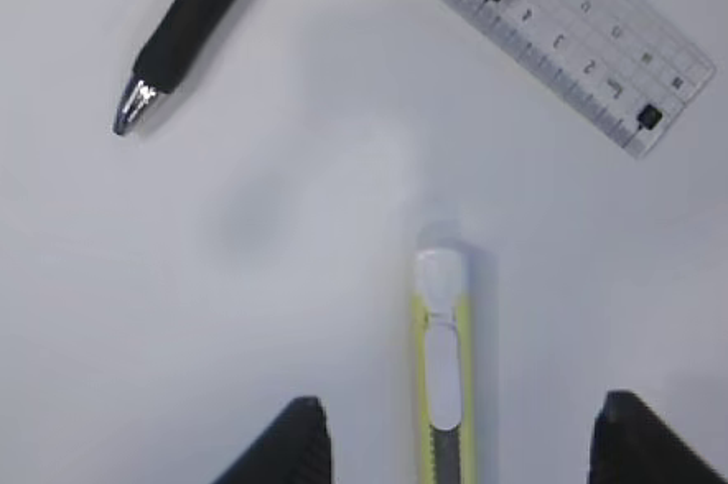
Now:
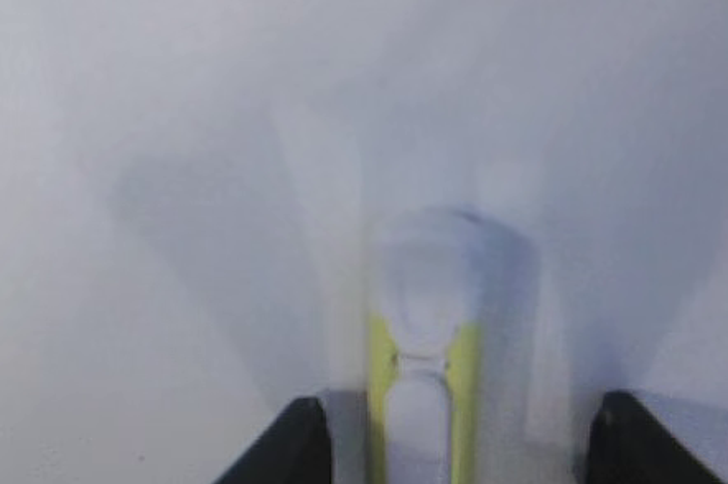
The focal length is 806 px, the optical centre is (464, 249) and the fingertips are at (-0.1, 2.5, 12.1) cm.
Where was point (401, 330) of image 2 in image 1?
[428, 300]
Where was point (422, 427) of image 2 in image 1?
[444, 353]
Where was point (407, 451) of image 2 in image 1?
[436, 368]
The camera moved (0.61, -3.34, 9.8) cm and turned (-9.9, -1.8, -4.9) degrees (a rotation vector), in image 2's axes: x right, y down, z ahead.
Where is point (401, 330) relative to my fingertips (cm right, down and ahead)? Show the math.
In image 1: (428, 300)
Lens distortion: small
Without the rotation = (428, 300) rotated by (9.9, 1.8, 4.9) degrees = (455, 158)
Shift in y = 158 - 330 = -172 px
Pixels from centre = 158 - 249 = -91 px
Depth = (focal length * move down - pixels from centre * move ahead) / shift = (806 * (-3.34) - (-91) * 9.8) / (-172) = (-2692.04 - (-891.8)) / (-172) = -1800.24 / (-172) = 10.5 cm
Right of the camera = (x - centre x) * depth / focal length = (401 - 464) * 10.5 / 806 = -0.8 cm
Down from the camera = (y - centre y) * depth / focal length = (330 - 249) * 10.5 / 806 = 1.1 cm
Offset = (right, down, depth) - fingertips = (-0.8, 1.1, 10.5) - (-0.1, 2.5, 12.1) = (-0.7, -1.4, -1.6) cm
Between the fingers? no
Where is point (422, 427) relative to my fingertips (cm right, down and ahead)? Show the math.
In image 1: (444, 353)
Lens distortion: small
Without the rotation = (444, 353) rotated by (9.9, 1.8, 4.9) degrees = (467, 212)
Shift in y = 212 - 427 = -215 px
Pixels from centre = 212 - 249 = -37 px
Depth = (focal length * move down - pixels from centre * move ahead) / shift = (806 * (-3.34) - (-37) * 9.8) / (-215) = (-2692.04 - (-362.6)) / (-215) = -2329.44 / (-215) = 10.8 cm
Right of the camera = (x - centre x) * depth / focal length = (422 - 464) * 10.8 / 806 = -0.6 cm
Down from the camera = (y - centre y) * depth / focal length = (427 - 249) * 10.8 / 806 = 2.4 cm
Offset = (right, down, depth) - fingertips = (-0.6, 2.4, 10.8) - (-0.1, 2.5, 12.1) = (-0.5, -0.1, -1.3) cm
Between the fingers? yes
